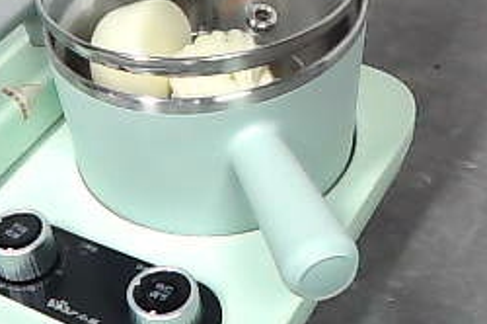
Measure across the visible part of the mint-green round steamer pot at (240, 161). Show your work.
True size ≈ 14.2 cm
Opposite edges: (57, 89), (355, 101)
Size in pixels = √((355 − 57)² + (101 − 89)²) = 298 px
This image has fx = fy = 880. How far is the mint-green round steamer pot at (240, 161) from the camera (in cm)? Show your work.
Distance from the camera = focal length × true size / size in pixels = 880 × 14.2 / 298 = 41.9 cm
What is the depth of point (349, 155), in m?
0.45
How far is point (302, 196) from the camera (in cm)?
35.9
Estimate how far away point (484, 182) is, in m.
0.51
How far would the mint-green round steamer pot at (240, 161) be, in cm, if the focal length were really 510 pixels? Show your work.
Distance from the camera = focal length × true size / size in pixels = 510 × 14.2 / 298 = 24.3 cm
